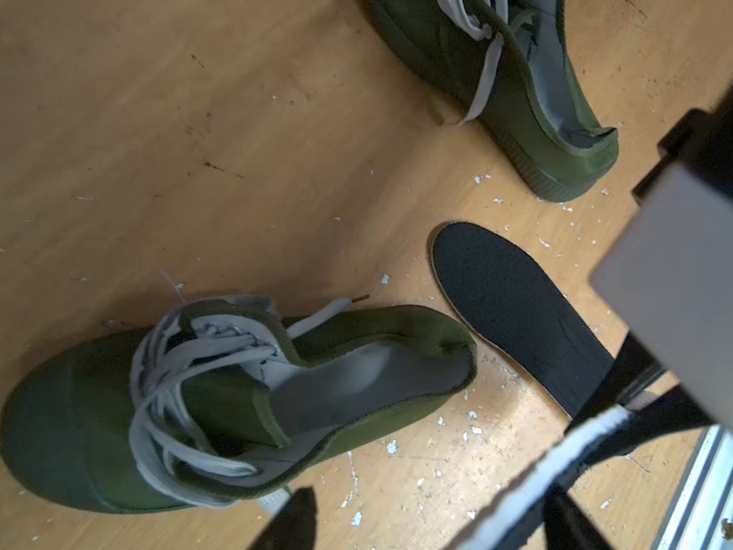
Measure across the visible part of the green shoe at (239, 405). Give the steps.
Physical size ≈ 9.4 cm
Opposite edges: (200, 300), (273, 492)
Size in the image = √((273 − 200)² + (492 − 300)²) = 205 px
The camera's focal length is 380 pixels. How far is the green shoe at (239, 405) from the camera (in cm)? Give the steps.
Depth = focal length × physical size / size in the image = 380 × 9.4 / 205 = 17.4 cm
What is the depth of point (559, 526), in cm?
8.1
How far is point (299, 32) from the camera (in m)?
0.31
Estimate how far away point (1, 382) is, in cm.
22.3
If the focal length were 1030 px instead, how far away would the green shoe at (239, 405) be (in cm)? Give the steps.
Depth = focal length × physical size / size in the image = 1030 × 9.4 / 205 = 47.2 cm
